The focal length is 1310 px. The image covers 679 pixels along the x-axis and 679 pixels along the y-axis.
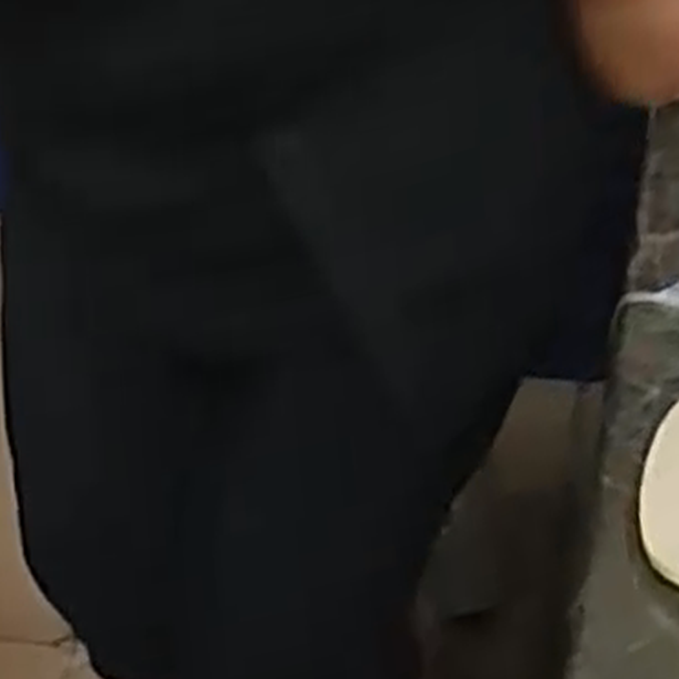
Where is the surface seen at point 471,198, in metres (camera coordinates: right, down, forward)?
(0.068, -0.072, 0.672)

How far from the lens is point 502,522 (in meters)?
1.36

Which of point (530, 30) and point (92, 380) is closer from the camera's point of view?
point (530, 30)

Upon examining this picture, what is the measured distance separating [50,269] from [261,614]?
1.129ft

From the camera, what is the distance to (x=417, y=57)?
0.63 m

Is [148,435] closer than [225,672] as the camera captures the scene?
Yes

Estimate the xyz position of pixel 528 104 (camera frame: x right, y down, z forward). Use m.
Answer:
(0.091, -0.113, 0.635)

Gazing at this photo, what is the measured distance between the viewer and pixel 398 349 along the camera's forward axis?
75.1cm

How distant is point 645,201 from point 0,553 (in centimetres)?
101.9

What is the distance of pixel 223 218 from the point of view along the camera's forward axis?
0.68 metres

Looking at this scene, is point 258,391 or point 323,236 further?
point 258,391

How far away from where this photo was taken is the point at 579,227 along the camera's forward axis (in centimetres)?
70.3

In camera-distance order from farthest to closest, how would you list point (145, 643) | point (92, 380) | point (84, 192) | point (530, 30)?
1. point (145, 643)
2. point (92, 380)
3. point (84, 192)
4. point (530, 30)

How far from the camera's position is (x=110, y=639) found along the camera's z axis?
0.95m

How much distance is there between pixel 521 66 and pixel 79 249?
23.9 cm

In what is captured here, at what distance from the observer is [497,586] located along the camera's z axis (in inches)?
54.63

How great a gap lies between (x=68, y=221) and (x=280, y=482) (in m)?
0.24

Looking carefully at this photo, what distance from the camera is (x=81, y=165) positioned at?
2.232ft

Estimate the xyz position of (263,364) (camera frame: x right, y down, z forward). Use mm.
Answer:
(-42, 14, 747)

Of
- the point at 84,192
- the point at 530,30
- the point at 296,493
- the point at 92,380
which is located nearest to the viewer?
the point at 530,30

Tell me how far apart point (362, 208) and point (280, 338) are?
0.10 meters

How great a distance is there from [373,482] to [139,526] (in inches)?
6.05

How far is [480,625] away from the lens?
1.39 metres
